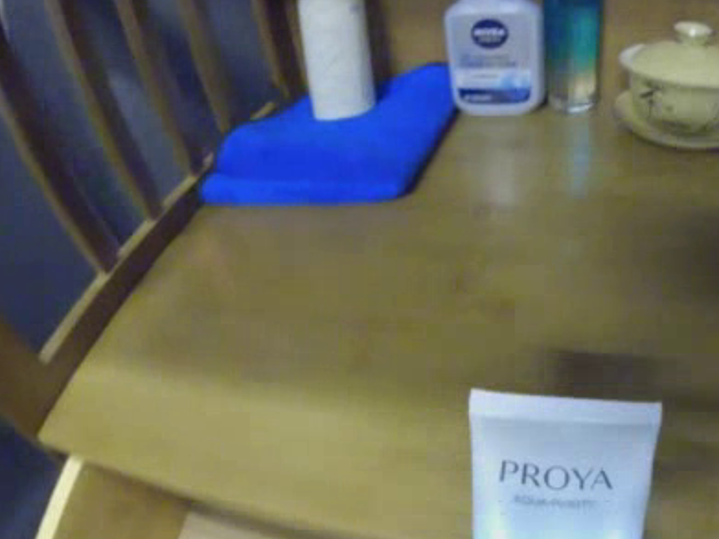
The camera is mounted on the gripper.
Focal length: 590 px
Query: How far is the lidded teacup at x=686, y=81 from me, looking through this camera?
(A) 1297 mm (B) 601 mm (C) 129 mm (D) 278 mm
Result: (D) 278 mm
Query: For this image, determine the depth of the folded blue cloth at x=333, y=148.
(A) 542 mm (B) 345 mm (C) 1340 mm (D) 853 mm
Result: (B) 345 mm
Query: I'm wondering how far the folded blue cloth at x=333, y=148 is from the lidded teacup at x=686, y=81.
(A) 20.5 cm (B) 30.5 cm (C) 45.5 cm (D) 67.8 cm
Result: (A) 20.5 cm
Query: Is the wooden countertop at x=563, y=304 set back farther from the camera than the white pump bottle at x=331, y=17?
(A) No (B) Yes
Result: (A) No
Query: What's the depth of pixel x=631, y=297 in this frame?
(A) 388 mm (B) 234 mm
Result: (B) 234 mm
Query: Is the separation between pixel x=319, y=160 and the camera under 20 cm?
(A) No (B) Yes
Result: (A) No
